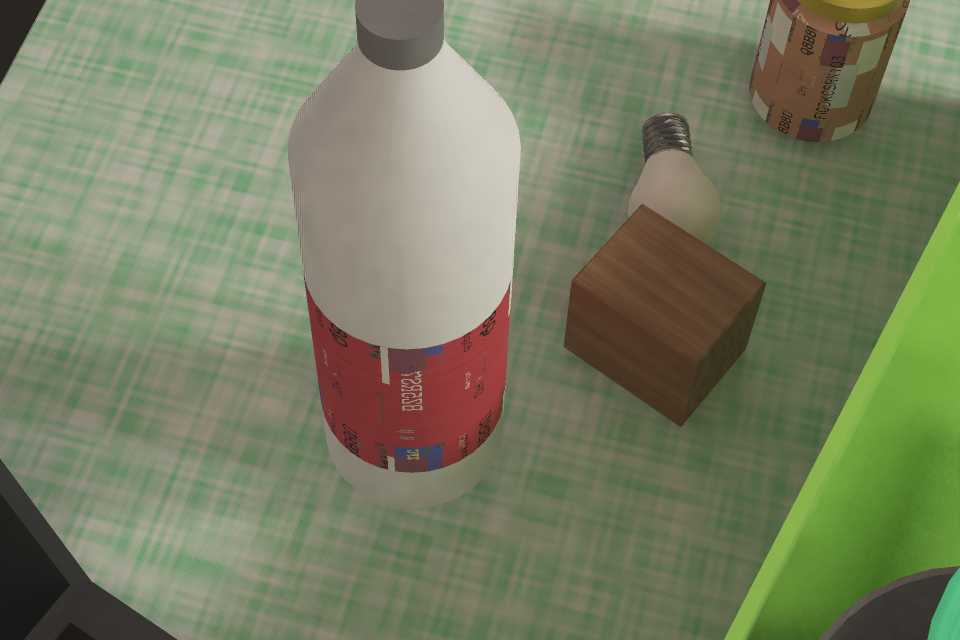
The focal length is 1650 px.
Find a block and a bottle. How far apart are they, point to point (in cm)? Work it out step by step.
Block: at (661, 313), depth ≈ 78.3 cm
Bottle: at (407, 256), depth ≈ 60.9 cm
Gap in the image plane ≈ 11.5 cm
Depth gap = 78.3 - 60.9 = 17.4 cm
Straight-line distance = √(gap in the image plane² + depth gap²) = √(11.5² + 17.4²) = 20.9 cm
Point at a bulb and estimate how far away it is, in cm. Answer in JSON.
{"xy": [675, 179], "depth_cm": 84.5}
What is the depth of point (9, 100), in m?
0.92
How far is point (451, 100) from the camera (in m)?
0.58
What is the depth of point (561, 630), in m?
0.77
